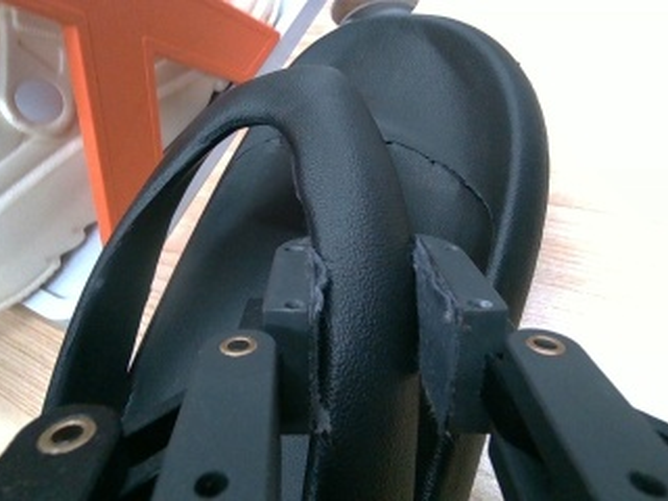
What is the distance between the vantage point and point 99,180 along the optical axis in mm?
168

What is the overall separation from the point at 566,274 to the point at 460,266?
8.9 cm

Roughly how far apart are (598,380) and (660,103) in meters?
0.17

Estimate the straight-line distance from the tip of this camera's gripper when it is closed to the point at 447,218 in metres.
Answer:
0.04

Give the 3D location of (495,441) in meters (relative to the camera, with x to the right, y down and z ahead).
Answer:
(0.025, 0.029, 0.069)

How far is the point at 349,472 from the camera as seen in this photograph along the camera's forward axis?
0.08 metres

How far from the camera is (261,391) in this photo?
6.1 centimetres

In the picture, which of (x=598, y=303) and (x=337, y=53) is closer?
(x=598, y=303)

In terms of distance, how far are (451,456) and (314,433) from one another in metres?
0.03

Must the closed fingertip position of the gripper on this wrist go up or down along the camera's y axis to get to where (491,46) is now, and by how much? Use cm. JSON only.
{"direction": "up", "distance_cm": 8.0}

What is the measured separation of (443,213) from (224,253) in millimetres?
84

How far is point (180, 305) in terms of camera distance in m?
0.17

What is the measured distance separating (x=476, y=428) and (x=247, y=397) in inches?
1.62

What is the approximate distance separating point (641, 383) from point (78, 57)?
0.20 metres

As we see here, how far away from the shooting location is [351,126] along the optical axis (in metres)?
0.11

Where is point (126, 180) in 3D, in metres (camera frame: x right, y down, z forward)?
(-0.082, -0.027, 0.177)

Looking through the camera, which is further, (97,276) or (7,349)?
(7,349)

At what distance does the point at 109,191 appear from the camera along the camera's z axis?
171 mm

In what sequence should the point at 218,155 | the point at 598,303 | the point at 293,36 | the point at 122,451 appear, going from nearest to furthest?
the point at 122,451
the point at 598,303
the point at 218,155
the point at 293,36

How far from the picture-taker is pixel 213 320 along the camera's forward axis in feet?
0.54

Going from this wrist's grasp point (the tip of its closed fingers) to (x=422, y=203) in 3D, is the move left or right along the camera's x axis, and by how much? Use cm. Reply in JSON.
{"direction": "right", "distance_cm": 2.2}

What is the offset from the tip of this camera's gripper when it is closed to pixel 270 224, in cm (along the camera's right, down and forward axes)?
(-3.2, -1.6, 6.0)

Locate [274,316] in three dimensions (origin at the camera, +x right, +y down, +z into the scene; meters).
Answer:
(-0.010, 0.011, 0.075)

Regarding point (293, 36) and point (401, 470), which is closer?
point (401, 470)

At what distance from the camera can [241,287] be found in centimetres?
16.6

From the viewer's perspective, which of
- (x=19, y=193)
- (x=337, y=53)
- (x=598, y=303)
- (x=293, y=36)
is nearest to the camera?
(x=598, y=303)

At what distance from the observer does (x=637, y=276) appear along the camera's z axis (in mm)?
150
